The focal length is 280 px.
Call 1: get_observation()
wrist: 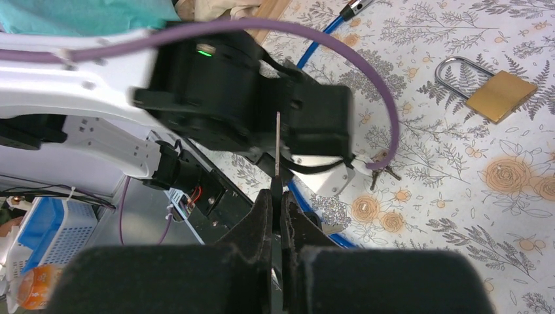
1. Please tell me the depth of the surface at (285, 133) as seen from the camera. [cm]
about 21.9 cm
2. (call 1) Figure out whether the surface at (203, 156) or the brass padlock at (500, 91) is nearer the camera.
the brass padlock at (500, 91)
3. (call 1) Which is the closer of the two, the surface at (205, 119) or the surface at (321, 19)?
the surface at (205, 119)
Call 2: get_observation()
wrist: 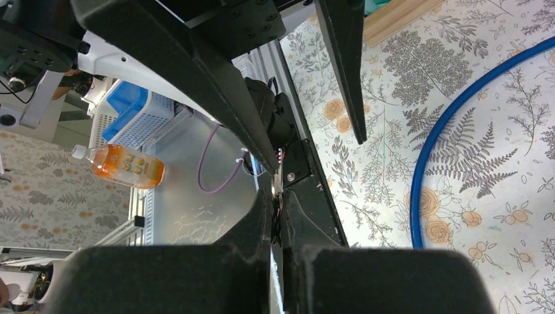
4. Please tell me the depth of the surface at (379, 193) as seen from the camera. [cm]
about 40.2 cm
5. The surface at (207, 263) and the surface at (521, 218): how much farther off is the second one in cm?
about 26.8 cm
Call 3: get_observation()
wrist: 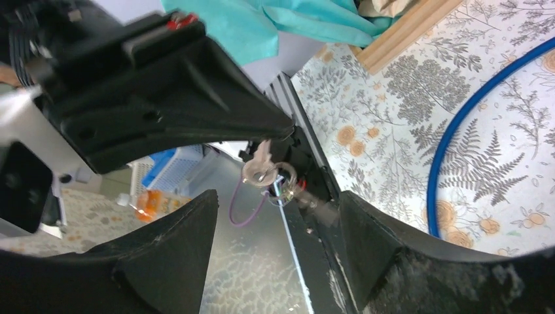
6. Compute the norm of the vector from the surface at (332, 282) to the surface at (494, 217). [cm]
about 24.2 cm
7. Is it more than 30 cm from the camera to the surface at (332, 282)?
yep
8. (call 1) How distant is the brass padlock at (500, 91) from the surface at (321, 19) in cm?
about 36.0 cm
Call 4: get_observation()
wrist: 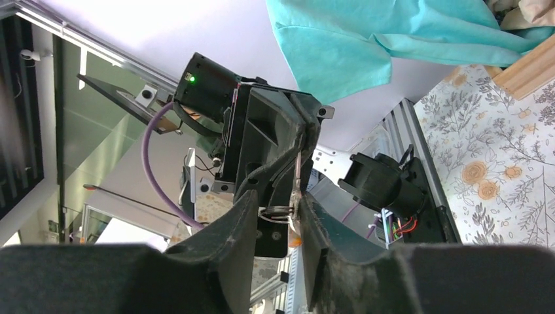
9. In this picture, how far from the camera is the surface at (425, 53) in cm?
about 41.7 cm
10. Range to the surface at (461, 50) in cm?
about 40.7 cm
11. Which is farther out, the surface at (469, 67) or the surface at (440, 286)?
the surface at (469, 67)
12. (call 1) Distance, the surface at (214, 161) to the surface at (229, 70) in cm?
about 46.2 cm
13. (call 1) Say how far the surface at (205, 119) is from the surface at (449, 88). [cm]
about 35.8 cm
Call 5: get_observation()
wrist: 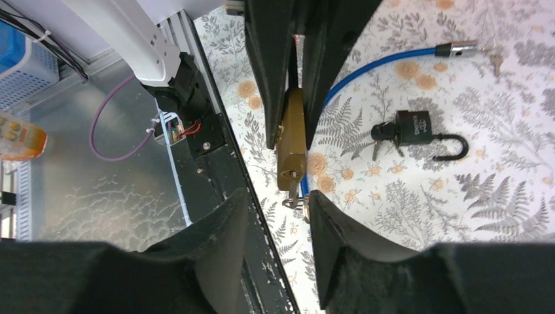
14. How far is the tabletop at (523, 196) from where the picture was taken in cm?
about 39.5 cm
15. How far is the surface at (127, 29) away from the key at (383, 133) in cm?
about 38.7 cm
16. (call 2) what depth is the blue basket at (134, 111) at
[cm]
about 77.1 cm
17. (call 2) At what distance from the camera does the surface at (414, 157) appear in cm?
about 38.9 cm
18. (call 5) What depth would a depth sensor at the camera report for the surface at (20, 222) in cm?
about 59.5 cm
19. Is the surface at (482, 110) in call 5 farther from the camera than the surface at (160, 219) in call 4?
nope
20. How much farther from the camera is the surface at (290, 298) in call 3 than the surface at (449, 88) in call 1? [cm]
10.2 cm
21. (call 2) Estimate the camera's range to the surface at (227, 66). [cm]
about 15.9 cm
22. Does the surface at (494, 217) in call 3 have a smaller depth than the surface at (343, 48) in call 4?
yep
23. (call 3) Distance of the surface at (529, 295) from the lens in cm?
about 3.9 cm
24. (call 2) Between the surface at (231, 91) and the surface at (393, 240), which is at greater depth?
the surface at (393, 240)
